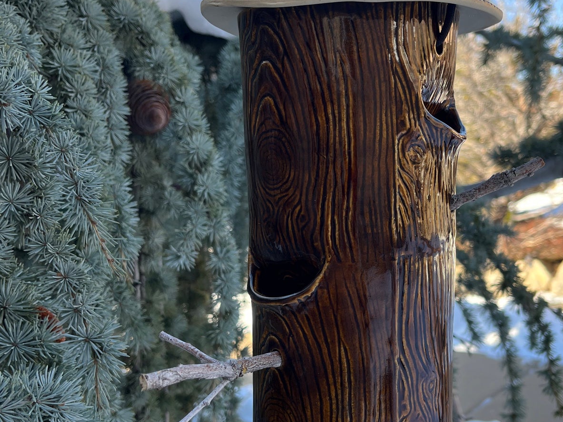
Of the brown glazed feeder at (350, 246) and the bare twig at (192, 373), which sits deeper in the scene?
Answer: The farther one is the brown glazed feeder.
Depth of the pine cone at (148, 107) from the viewer? No need to be exact.
Answer: Depth: 64 cm.
What is the distance between the pine cone at (148, 107) and the bare twig at (192, 373), measured point to point? No need to be exact.
Answer: Just about 33 cm.
